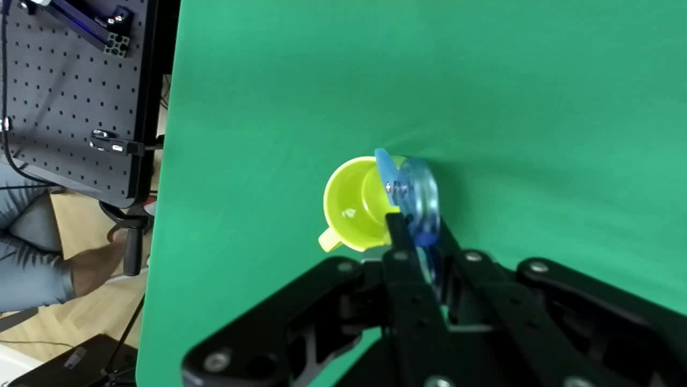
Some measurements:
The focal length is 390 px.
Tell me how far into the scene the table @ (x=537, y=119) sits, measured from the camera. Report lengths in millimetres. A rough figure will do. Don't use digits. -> three hundred seventy-seven millimetres
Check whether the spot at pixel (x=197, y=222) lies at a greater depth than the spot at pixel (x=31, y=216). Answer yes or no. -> no
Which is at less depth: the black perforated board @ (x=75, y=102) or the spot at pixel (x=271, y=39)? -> the spot at pixel (x=271, y=39)
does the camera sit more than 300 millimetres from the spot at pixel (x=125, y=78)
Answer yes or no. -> yes
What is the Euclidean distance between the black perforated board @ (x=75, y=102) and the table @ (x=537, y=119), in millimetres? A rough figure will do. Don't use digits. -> six hundred forty-five millimetres
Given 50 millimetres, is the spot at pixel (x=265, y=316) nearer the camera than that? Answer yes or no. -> no
